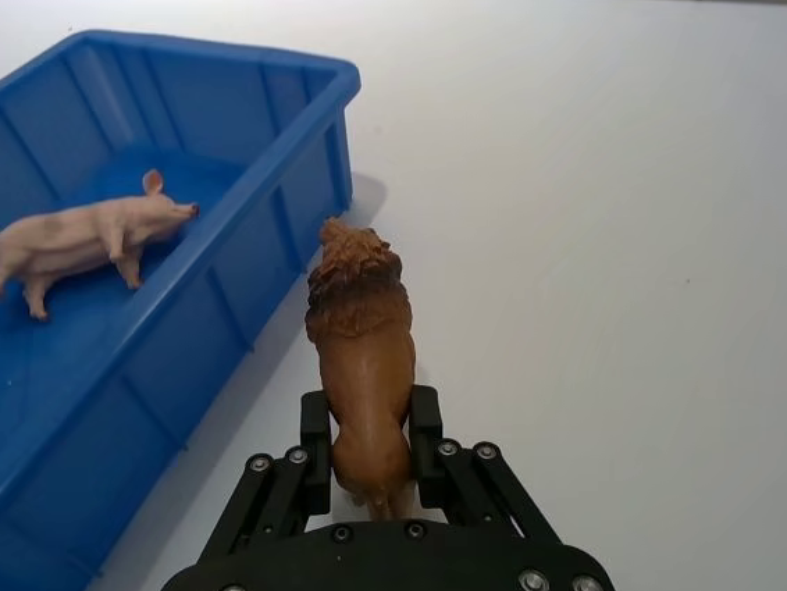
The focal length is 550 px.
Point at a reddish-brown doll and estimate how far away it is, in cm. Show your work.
Location: (359, 337)
Opposite edges: (320, 372), (414, 364)
Size in pixels = sqrt((414 - 320)^2 + (372 - 364)^2) = 94 px
Physical size: about 2.9 cm
Distance = focal length * physical size / size in pixels = 550 * 2.9 / 94 = 17.0 cm
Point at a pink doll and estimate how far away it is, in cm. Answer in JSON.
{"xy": [85, 235], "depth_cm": 25.3}
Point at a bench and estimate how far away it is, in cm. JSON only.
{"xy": [579, 185], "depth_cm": 28.7}
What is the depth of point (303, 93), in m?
0.265
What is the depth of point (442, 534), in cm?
10.8
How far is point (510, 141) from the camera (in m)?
0.318
